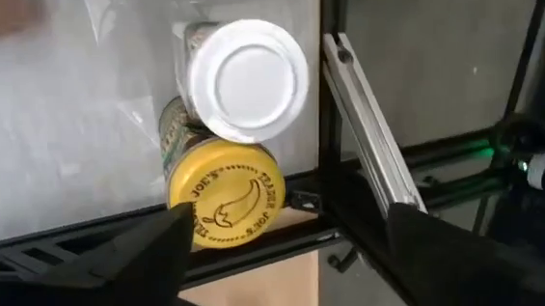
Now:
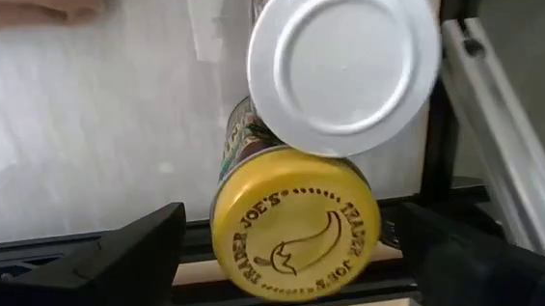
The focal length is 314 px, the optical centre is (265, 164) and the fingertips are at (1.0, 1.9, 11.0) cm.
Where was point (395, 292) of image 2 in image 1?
[310, 246]
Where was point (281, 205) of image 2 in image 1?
[219, 178]
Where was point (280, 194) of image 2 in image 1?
[218, 171]
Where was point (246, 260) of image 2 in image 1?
[197, 220]
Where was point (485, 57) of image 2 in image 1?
[352, 62]
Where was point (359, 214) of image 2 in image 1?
[270, 180]
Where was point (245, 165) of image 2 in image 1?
[190, 154]
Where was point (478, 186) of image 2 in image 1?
[356, 158]
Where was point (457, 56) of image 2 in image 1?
[334, 62]
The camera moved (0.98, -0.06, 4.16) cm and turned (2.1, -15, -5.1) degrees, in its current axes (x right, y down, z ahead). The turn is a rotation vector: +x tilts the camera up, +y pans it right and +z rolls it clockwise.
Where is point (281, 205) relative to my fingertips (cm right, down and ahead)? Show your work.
Match in image 1: (219, 178)
Lens distortion: small
With the camera's turn undone = (219, 178) rotated by (-2.1, 15, 5.1) degrees = (300, 189)
Disparity in x = 300 − 281 = 19 px
Pixels from centre = 300 − 265 = 35 px
Depth = (focal length × move right − pixels from centre × move ahead) / disparity = (314 × 0.98 − 35 × 4.16) / 19 = (307.72 − 145.6) / 19 = 162.12 / 19 = 8.5 cm
Right of the camera = (x − centre x) × depth / focal length = (281 − 265) × 8.5 / 314 = 0.4 cm
Down from the camera = (y − centre y) × depth / focal length = (205 − 164) × 8.5 / 314 = 1.1 cm
Offset = (right, down, depth) − fingertips = (0.4, 1.1, 8.5) − (1.0, 1.9, 11.0) = (-0.6, -0.8, -2.5) cm
Between the fingers? maybe
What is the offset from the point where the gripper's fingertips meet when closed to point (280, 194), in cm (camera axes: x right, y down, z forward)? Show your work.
Match in image 1: (218, 171)
Lens distortion: small
With the camera's turn undone = (218, 171) rotated by (-2.1, 15, 5.1) degrees = (300, 182)
Disparity in x = 300 − 280 = 20 px
Pixels from centre = 300 − 265 = 35 px
Depth = (focal length × move right − pixels from centre × move ahead) / disparity = (314 × 0.98 − 35 × 4.16) / 20 = (307.72 − 145.6) / 20 = 162.12 / 20 = 8.1 cm
Right of the camera = (x − centre x) × depth / focal length = (280 − 265) × 8.1 / 314 = 0.4 cm
Down from the camera = (y − centre y) × depth / focal length = (194 − 164) × 8.1 / 314 = 0.8 cm
Offset = (right, down, depth) − fingertips = (0.4, 0.8, 8.1) − (1.0, 1.9, 11.0) = (-0.6, -1.1, -2.9) cm
Between the fingers? no
